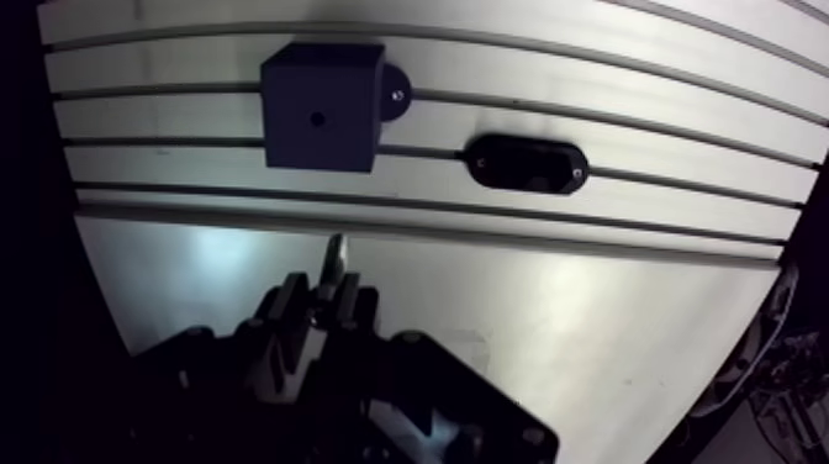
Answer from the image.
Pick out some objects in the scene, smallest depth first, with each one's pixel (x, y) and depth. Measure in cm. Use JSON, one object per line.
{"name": "dark blue box", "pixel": [321, 101], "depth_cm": 28.9}
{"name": "black oval plastic part", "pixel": [396, 88], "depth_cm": 34.1}
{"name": "black oval plastic part", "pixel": [494, 161], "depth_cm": 37.0}

